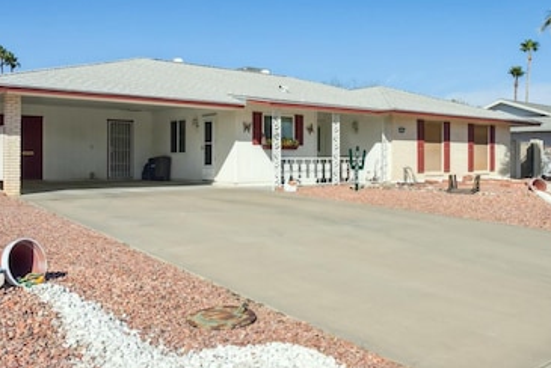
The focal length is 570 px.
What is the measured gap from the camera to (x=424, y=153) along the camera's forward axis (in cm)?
2300

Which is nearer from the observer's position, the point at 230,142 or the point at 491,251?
the point at 491,251

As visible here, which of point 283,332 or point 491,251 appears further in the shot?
point 491,251

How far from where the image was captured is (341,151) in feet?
73.6

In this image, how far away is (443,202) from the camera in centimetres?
1438

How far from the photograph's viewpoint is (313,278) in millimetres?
6899

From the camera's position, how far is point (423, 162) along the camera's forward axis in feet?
75.3

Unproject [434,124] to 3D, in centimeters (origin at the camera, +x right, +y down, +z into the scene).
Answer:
(655, -246, 2332)

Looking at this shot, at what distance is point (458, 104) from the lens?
2706 cm

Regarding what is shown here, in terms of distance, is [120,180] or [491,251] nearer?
[491,251]

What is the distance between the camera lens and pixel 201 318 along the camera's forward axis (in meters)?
5.05

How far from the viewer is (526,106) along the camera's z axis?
35.9 m

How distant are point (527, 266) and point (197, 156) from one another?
45.4 ft

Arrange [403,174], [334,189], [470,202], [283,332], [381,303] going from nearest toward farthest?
[283,332] < [381,303] < [470,202] < [334,189] < [403,174]

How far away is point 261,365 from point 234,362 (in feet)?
0.66

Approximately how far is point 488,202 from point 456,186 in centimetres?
539

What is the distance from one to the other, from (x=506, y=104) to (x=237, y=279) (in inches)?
1372

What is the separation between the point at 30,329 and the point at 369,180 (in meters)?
18.1

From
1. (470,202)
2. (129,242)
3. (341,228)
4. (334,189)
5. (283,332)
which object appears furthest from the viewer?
(334,189)

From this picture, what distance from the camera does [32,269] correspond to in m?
5.94

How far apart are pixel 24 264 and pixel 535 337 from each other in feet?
16.3

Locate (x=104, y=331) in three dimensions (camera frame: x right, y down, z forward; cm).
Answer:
(-133, 115, 461)

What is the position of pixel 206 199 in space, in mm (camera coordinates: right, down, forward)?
(-1739, 392, 14582)
